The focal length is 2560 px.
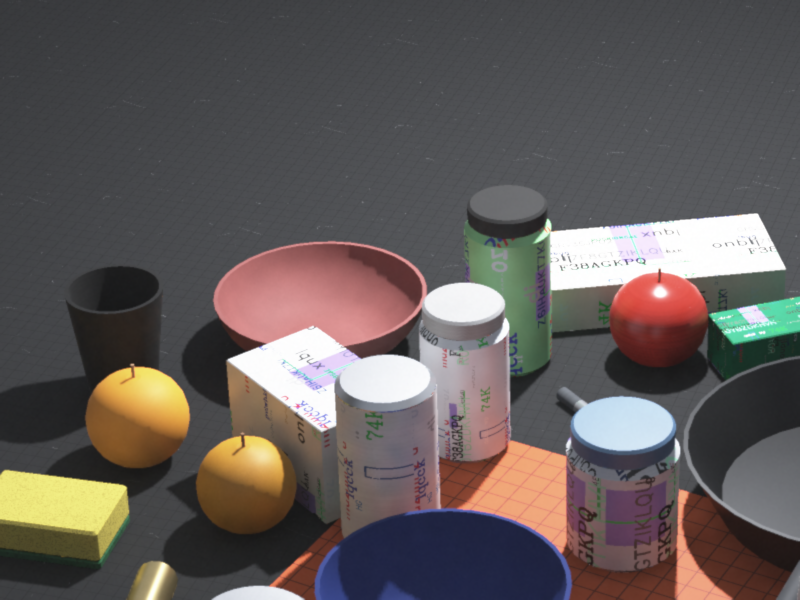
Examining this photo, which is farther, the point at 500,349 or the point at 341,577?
the point at 500,349

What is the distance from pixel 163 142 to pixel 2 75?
219mm

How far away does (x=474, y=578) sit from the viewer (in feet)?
5.353

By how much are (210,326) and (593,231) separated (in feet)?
1.003

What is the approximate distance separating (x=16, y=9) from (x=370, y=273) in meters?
0.689

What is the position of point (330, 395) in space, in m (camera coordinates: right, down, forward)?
(-0.047, 0.064, 1.716)

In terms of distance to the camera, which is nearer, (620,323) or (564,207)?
(620,323)

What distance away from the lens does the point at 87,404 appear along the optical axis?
6.113 ft

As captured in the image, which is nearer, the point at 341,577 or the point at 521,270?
the point at 341,577

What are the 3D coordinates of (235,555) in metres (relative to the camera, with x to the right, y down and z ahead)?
(-0.109, 0.169, 1.695)

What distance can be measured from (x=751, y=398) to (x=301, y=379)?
31.5 cm

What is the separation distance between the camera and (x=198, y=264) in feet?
6.688

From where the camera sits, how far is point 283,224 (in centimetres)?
209.2

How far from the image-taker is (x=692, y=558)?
167.0cm

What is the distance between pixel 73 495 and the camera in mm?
1709

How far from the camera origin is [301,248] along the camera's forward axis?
196.6 cm

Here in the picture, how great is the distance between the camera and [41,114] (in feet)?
7.499
